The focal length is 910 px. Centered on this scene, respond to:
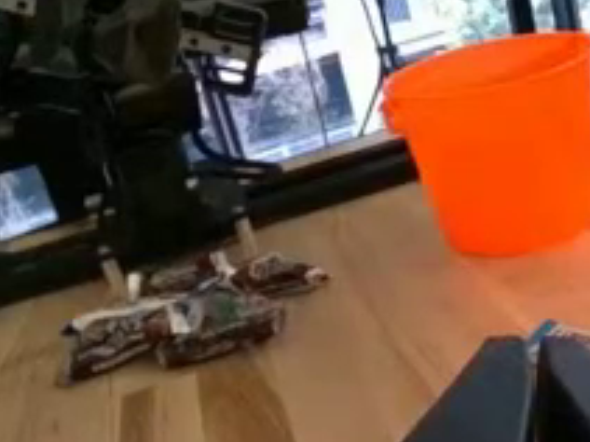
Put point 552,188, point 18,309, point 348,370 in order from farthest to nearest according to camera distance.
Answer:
point 18,309 > point 552,188 > point 348,370

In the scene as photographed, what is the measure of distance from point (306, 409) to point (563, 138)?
0.233 metres

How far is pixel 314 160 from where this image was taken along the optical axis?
0.845 meters

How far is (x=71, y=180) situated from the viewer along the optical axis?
1.136 meters

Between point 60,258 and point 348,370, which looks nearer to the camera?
point 348,370

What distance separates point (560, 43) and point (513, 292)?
0.199 m

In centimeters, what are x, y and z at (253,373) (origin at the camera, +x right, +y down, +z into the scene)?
(-2.1, 8.7, 53.1)

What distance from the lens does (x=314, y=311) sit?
0.586 meters

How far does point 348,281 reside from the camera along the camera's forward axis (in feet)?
2.017

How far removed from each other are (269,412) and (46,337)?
0.828 ft

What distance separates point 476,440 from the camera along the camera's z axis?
7.5 cm

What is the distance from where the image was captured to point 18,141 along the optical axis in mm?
1202

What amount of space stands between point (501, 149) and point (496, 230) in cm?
5.8

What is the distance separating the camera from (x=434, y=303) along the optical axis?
0.545 meters

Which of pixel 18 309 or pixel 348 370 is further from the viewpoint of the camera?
pixel 18 309

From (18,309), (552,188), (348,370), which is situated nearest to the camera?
(348,370)

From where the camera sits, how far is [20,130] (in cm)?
119.9

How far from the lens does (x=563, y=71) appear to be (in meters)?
0.535

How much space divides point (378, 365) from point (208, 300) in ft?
0.540

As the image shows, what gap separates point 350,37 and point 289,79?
0.289m

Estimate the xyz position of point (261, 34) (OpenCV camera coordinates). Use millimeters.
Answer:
(-18, -118, 589)

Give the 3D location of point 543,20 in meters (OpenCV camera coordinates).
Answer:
(0.842, -0.676, 2.969)
